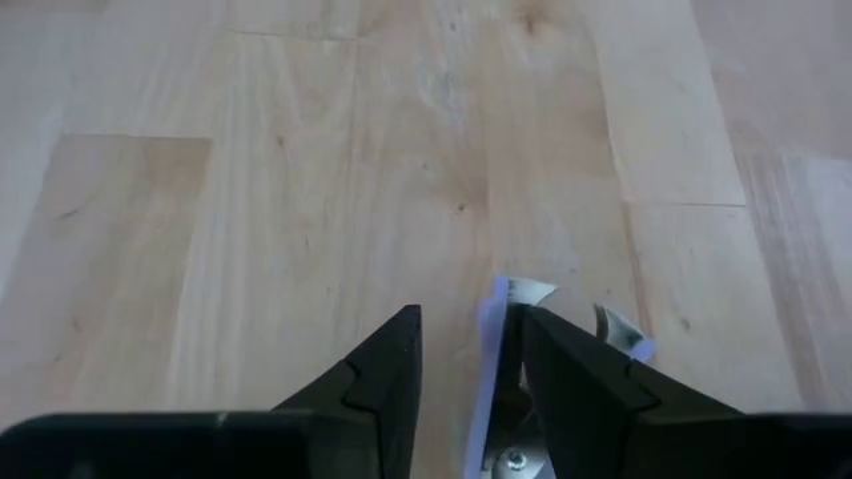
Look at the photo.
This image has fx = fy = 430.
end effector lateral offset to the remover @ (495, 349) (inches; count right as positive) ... 0.3
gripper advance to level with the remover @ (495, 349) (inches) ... 0.3
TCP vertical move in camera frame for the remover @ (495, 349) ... down
